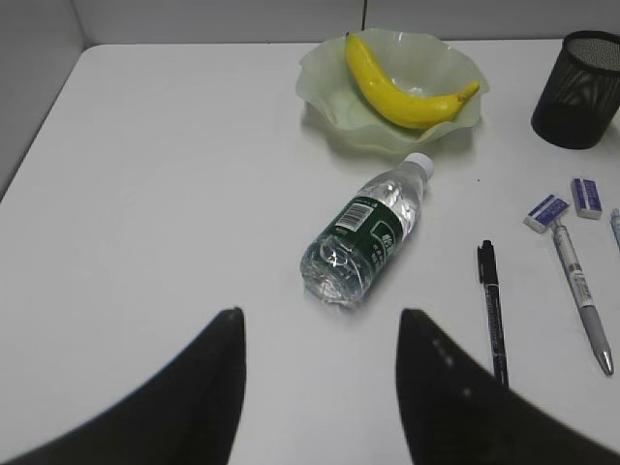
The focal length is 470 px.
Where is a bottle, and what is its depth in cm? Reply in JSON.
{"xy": [341, 263], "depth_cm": 36.9}
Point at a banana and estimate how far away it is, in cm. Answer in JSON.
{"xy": [408, 110], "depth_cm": 53.3}
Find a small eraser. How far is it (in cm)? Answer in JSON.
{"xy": [552, 207], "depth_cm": 46.6}
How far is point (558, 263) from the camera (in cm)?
43.4
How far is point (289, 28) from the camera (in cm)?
68.2
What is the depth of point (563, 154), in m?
0.536
